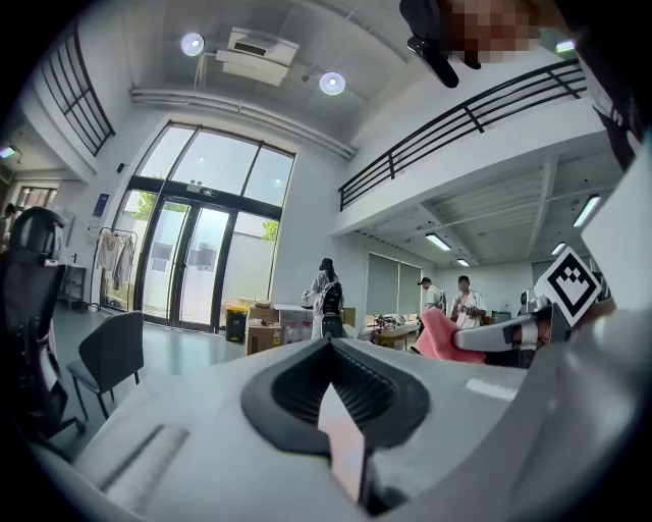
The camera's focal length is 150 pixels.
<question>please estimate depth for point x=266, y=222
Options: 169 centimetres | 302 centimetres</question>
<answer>302 centimetres</answer>
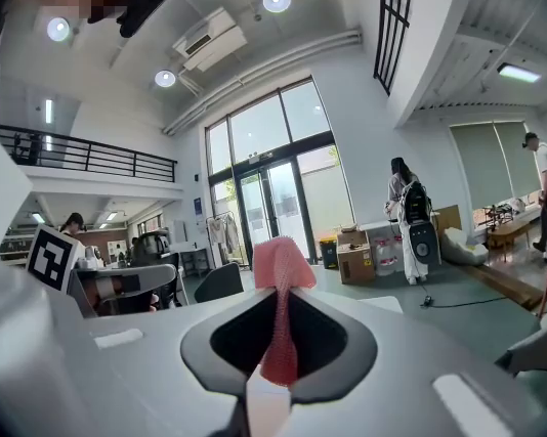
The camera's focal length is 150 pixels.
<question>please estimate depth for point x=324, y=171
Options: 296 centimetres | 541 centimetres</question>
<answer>296 centimetres</answer>
